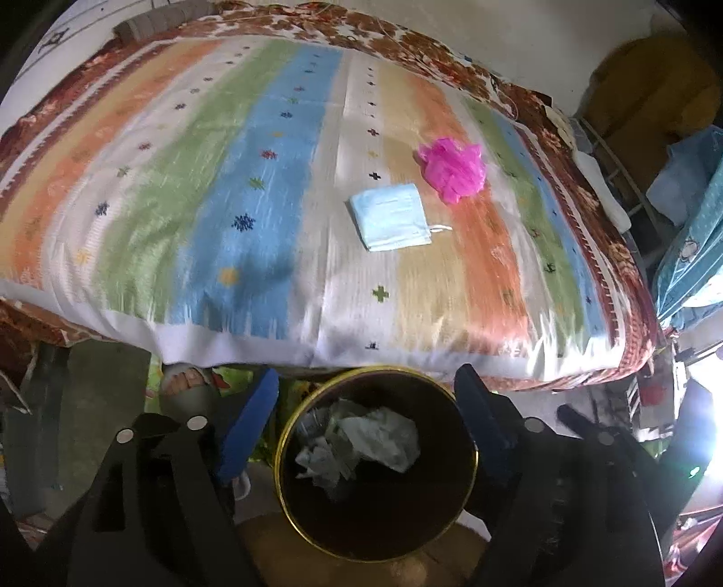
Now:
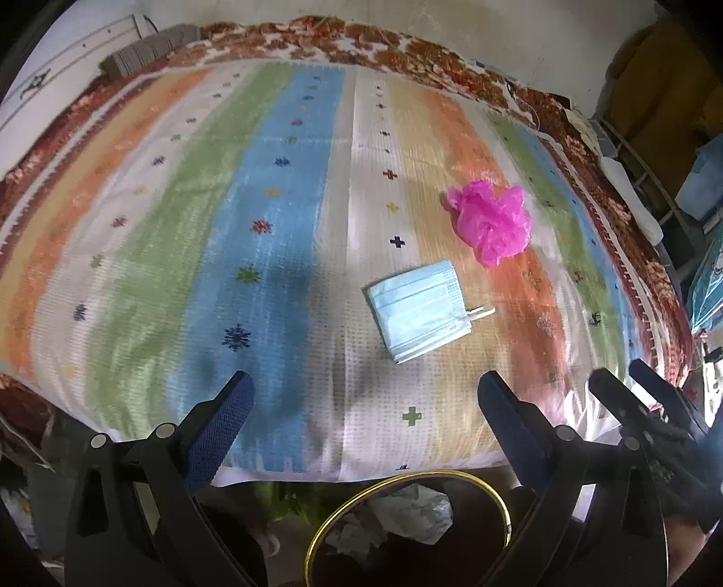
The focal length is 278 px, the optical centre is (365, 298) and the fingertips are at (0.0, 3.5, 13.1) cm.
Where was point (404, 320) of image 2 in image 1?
[376, 220]
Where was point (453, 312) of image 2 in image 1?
[416, 221]
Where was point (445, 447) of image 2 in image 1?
[409, 330]
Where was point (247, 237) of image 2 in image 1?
[256, 160]
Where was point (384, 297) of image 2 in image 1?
[362, 202]
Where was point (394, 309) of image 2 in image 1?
[369, 211]
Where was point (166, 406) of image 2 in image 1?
[173, 275]
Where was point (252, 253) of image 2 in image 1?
[260, 170]
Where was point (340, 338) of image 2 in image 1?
[326, 230]
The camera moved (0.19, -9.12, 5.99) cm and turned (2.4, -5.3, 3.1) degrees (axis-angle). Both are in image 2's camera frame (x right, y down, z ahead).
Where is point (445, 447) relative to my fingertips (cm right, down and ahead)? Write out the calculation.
In image 1: (409, 330)
Lens distortion: too large to triangulate
Depth by eye ≈ 21.4 cm
Right of the camera ≈ 7.0 cm
Down from the camera ≈ 13.2 cm
Offset = (right, down, depth) - fingertips = (7.0, 13.2, 21.4) - (0.0, 3.5, 13.1) = (7.0, 9.7, 8.3) cm
Would the fingertips close on that exact spot? no
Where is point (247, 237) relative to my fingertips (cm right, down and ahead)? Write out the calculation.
In image 1: (256, 160)
Lens distortion: too large to triangulate
Depth by eye ≈ 25.5 cm
Right of the camera ≈ -11.8 cm
Down from the camera ≈ -6.1 cm
Offset = (right, down, depth) - fingertips = (-11.8, -6.1, 25.5) - (0.0, 3.5, 13.1) = (-11.8, -9.6, 12.4) cm
Would the fingertips close on that exact spot? no
